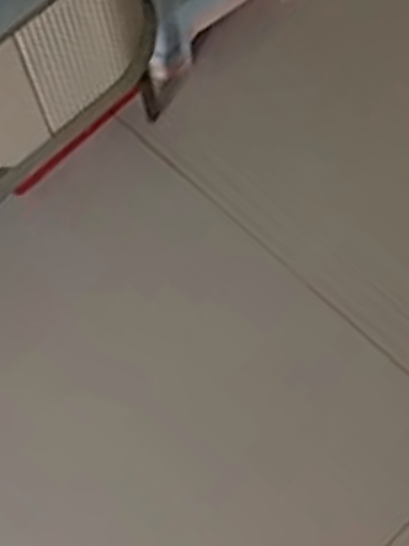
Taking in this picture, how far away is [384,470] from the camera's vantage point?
55.15 inches

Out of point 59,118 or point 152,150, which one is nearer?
point 59,118

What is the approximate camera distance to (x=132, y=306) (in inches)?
62.13

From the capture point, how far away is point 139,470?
1550 millimetres

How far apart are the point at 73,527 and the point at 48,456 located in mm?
106

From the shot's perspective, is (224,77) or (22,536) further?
(224,77)

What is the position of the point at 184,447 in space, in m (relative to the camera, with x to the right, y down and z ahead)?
(-0.029, 0.252, 1.547)

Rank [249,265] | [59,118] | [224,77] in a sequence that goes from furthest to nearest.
[224,77] > [249,265] > [59,118]

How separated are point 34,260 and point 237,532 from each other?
19.08 inches

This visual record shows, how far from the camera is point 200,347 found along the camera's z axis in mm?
1545

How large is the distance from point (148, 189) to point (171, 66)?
0.604 feet

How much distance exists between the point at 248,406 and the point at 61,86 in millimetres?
523

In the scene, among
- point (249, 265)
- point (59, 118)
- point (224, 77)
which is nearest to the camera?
point (59, 118)

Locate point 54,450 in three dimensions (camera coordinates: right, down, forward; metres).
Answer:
(-0.215, 0.254, 1.538)

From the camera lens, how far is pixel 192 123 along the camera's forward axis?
169.4 centimetres

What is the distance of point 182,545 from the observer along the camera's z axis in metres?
1.51

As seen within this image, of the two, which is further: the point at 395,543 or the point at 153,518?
the point at 153,518

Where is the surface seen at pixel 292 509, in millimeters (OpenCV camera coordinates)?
(121, 325, 1470)

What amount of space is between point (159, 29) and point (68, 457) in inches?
24.45

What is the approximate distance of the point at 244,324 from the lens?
4.905ft

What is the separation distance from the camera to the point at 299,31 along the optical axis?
5.334 ft

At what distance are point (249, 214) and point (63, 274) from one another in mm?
303

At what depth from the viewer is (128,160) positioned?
1534 mm
